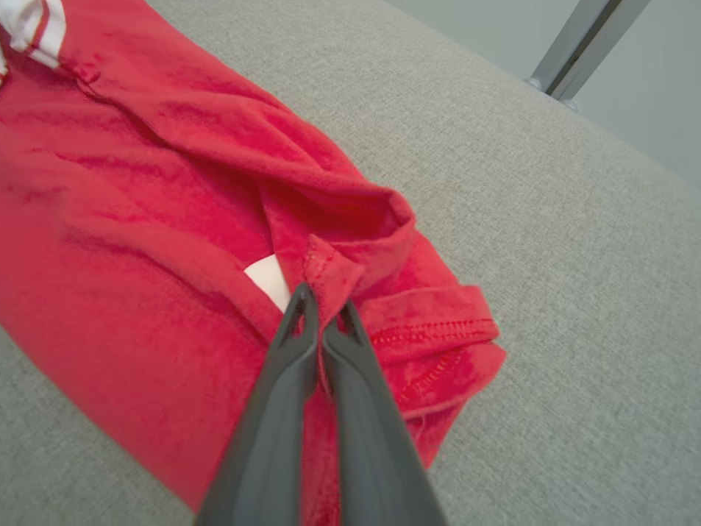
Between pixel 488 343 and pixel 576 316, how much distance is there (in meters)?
0.07

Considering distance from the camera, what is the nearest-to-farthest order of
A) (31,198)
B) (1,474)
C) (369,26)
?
(1,474), (31,198), (369,26)

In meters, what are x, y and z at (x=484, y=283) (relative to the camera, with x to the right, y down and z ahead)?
(0.063, 0.010, 0.182)

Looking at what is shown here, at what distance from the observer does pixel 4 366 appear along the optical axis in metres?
0.12

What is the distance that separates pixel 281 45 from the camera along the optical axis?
0.826ft

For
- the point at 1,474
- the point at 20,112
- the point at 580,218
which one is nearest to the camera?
the point at 1,474

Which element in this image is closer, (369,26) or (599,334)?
(599,334)

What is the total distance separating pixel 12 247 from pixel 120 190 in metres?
0.05

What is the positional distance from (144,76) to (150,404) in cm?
16.8

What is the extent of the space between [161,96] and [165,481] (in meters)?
0.17

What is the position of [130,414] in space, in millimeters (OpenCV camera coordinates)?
(-77, 53, 118)

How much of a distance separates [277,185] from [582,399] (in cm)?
16.0

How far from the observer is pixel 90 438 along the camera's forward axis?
118mm

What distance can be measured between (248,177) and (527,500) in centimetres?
17.2

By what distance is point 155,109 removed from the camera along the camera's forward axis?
0.17 m

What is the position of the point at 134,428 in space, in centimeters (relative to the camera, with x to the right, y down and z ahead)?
(-7.4, 5.8, 11.7)

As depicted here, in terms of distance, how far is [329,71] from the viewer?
0.25 meters

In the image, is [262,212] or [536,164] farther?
[536,164]

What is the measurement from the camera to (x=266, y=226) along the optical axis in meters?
0.17

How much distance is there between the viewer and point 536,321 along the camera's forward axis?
0.587 feet

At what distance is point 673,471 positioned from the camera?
0.16 metres

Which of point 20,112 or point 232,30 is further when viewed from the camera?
point 232,30

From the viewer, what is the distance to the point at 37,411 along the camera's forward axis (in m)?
0.12
